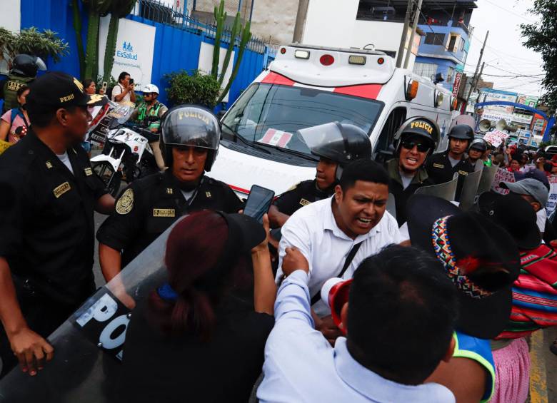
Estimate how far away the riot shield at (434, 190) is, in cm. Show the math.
Edge pixels: (414, 192), (454, 199)
Physical size: about 35.0 cm
Size in the image = sqrt((454 - 414)^2 + (199 - 192)^2) = 41 px
Focal length: about 420 px
Distance from the camera = focal length * physical size / size in the image = 420 * 35.0 / 41 = 358.5 cm
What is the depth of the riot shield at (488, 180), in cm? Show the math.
Edge pixels: (488, 166), (479, 195)
Physical size: about 39.3 cm
Size in the image = sqrt((488 - 479)^2 + (195 - 166)^2) = 30 px
Distance from the camera = focal length * physical size / size in the image = 420 * 39.3 / 30 = 550.2 cm
